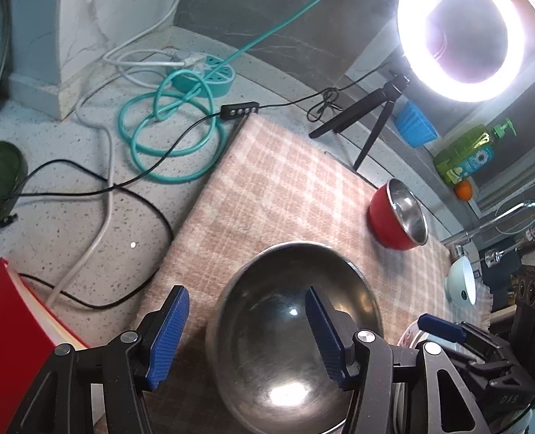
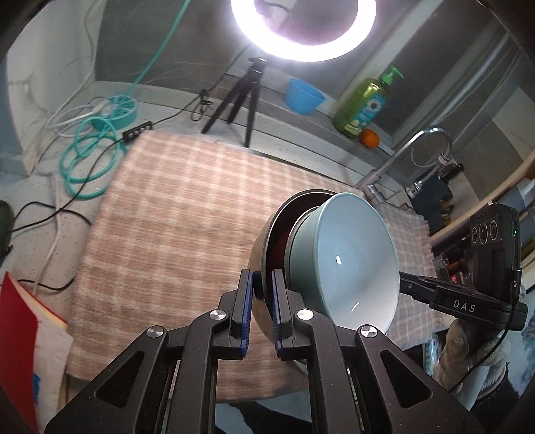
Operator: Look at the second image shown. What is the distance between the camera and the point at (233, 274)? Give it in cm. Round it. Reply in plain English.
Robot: The camera depth at the point at (233, 274) is 26 centimetres.
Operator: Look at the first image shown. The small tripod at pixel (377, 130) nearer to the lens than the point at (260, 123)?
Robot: nope
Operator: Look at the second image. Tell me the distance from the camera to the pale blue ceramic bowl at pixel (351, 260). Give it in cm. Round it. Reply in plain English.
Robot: The camera is separated from the pale blue ceramic bowl at pixel (351, 260) by 14 centimetres.
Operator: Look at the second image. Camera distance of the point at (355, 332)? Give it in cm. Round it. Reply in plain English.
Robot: The estimated depth of the point at (355, 332) from the camera is 7 centimetres.
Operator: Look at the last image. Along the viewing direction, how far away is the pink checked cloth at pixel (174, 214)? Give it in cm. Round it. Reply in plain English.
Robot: The distance between the lens and the pink checked cloth at pixel (174, 214) is 27 centimetres.
